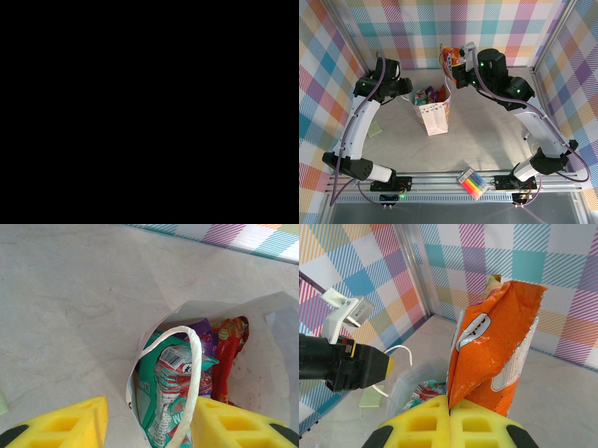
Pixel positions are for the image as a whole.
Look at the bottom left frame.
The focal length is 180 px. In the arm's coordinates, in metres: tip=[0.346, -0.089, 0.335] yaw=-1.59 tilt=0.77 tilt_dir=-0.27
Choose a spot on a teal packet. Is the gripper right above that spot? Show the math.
Teal packet: at (163, 410)
Going straight down, the gripper lands at: (112, 394)
Gap right in the picture ≈ 0.036 m
Gap up in the picture ≈ -0.012 m
Picture right, in the arm's axes = (cos(yaw), sin(yaw)) = (cos(-1.59), sin(-1.59)) = (-0.019, -1.000)
Picture up, in the arm's axes = (-sin(yaw), cos(yaw)) = (1.000, -0.019)
Move = gap right · picture right + gap up · picture up = 0.036 · (-0.019, -1.000) + (-0.012) · (1.000, -0.019) = (-0.013, -0.036) m
Target = tip + move = (0.346, -0.089) + (-0.013, -0.036) = (0.333, -0.125) m
Length of the move = √((-0.013)² + (-0.036)²) = 0.038 m
Lined up (within 0.02 m)? 0.038 ≥ 0.02, so no
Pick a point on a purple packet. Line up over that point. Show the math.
Purple packet: at (206, 330)
Going straight down, the gripper lands at: (112, 394)
Gap right in the picture ≈ 0.104 m
Gap up in the picture ≈ 0.081 m
Picture right, in the arm's axes = (cos(yaw), sin(yaw)) = (cos(-1.59), sin(-1.59)) = (-0.019, -1.000)
Picture up, in the arm's axes = (-sin(yaw), cos(yaw)) = (1.000, -0.019)
Move = gap right · picture right + gap up · picture up = 0.104 · (-0.019, -1.000) + 0.081 · (1.000, -0.019) = (0.079, -0.106) m
Target = tip + move = (0.346, -0.089) + (0.079, -0.106) = (0.425, -0.195) m
Length of the move = √(0.079² + (-0.106)²) = 0.132 m
Lined up to begin with (within 0.02 m)? 0.132 ≥ 0.02, so no
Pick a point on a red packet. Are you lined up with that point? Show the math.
Red packet: at (227, 357)
Going straight down, the gripper lands at: (112, 394)
Gap right in the picture ≈ 0.139 m
Gap up in the picture ≈ 0.049 m
Picture right, in the arm's axes = (cos(yaw), sin(yaw)) = (cos(-1.59), sin(-1.59)) = (-0.019, -1.000)
Picture up, in the arm's axes = (-sin(yaw), cos(yaw)) = (1.000, -0.019)
Move = gap right · picture right + gap up · picture up = 0.139 · (-0.019, -1.000) + 0.049 · (1.000, -0.019) = (0.046, -0.140) m
Target = tip + move = (0.346, -0.089) + (0.046, -0.140) = (0.392, -0.229) m
Length of the move = √(0.046² + (-0.140)²) = 0.147 m
Lined up (within 0.02 m)? 0.147 ≥ 0.02, so no
